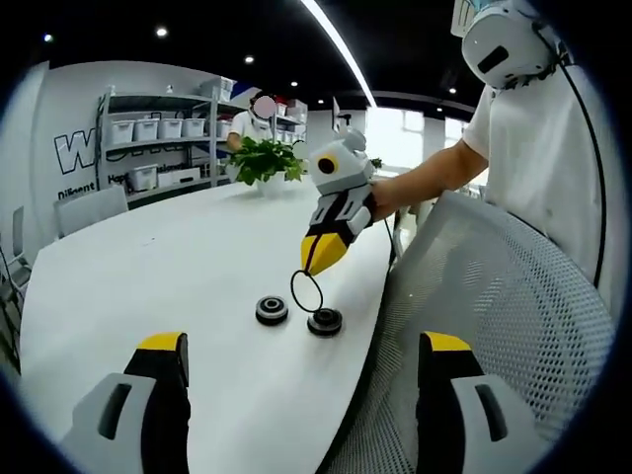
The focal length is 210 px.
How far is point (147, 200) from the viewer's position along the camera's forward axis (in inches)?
72.73

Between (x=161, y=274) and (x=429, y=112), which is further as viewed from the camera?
(x=429, y=112)

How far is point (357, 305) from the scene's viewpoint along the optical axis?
0.296 metres

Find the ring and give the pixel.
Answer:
(307, 292)

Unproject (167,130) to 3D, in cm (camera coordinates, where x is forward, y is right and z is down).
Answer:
(160.4, -155.9, -118.6)

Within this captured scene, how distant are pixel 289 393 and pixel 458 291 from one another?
0.203 m

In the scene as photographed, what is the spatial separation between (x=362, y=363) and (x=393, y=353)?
0.149ft

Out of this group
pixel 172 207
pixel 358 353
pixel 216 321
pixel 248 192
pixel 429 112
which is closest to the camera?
pixel 358 353

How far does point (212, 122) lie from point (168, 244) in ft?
7.815

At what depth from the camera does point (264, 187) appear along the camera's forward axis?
981 mm

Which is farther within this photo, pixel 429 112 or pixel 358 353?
pixel 429 112

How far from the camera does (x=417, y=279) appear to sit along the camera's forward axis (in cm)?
28.8

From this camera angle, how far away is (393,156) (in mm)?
4795

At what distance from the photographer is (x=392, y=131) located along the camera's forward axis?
4604mm

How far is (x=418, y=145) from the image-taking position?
4432 mm

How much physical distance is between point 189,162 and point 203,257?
2777 millimetres

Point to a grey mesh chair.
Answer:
(494, 295)

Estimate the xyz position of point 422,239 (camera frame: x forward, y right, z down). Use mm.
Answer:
(338, 194, -4)

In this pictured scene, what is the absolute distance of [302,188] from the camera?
4.259 ft

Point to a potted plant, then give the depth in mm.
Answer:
(264, 158), 914 mm
